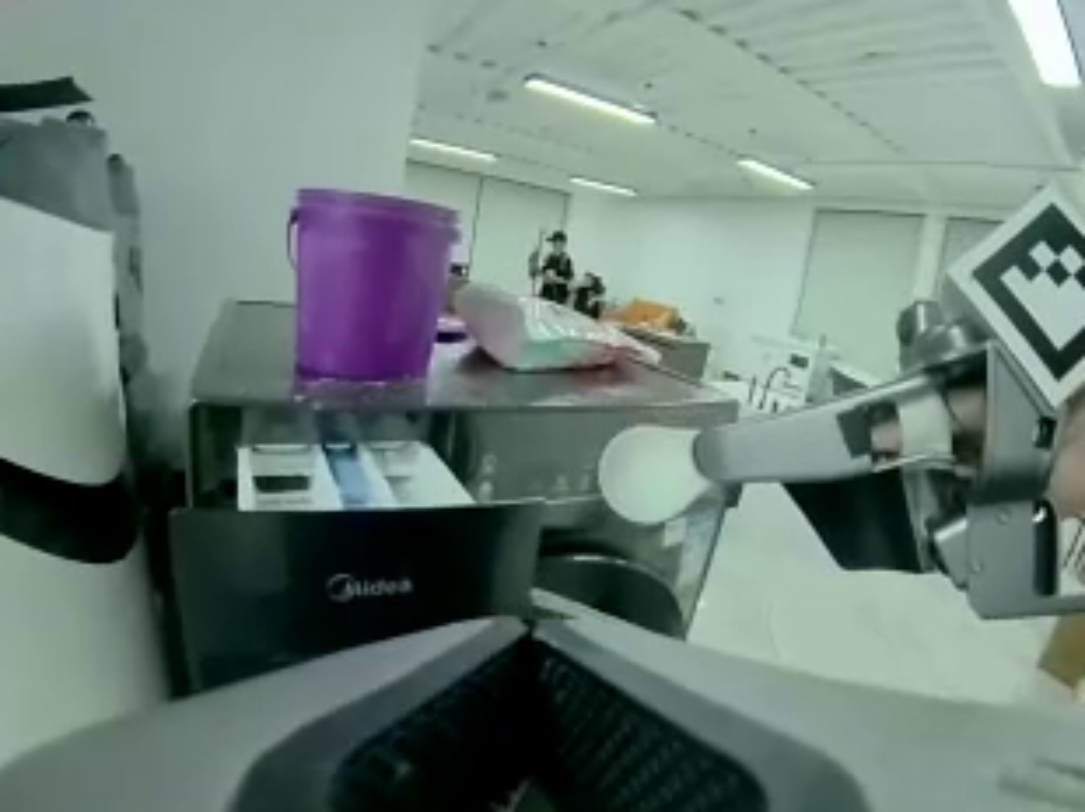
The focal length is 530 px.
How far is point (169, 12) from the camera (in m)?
1.250
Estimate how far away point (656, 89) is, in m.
3.884
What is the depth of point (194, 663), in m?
0.234
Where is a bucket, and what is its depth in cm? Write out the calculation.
Location: (365, 257)
Endpoints: (300, 281), (443, 293)
Span in the image = √((443 − 300)² + (293 − 281)²) = 144 px
Actual span ≈ 13.2 cm
Distance = focal length × actual span ÷ span in the image = 530 × 13.2 ÷ 144 = 48.6 cm
